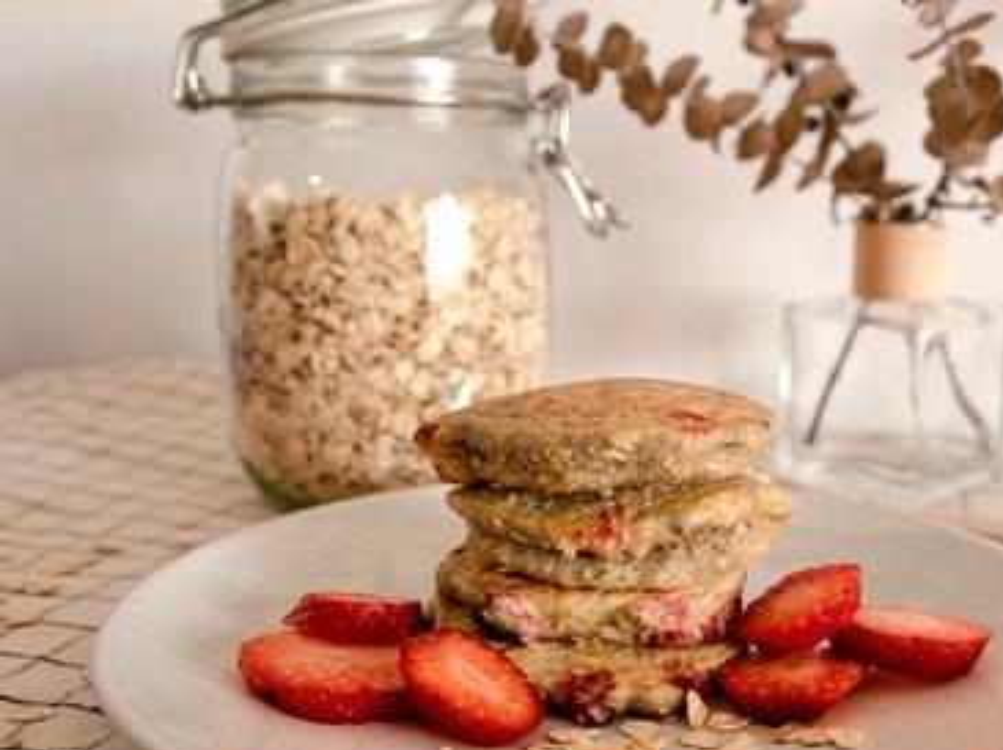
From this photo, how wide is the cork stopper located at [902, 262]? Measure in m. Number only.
0.031
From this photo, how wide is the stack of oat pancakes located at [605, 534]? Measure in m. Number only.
0.084
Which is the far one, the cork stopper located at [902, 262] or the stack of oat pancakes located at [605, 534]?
cork stopper
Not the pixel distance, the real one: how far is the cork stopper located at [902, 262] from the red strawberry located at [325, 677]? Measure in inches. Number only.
12.4
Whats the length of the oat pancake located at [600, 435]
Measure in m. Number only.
0.081
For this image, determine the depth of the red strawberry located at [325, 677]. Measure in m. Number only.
0.463
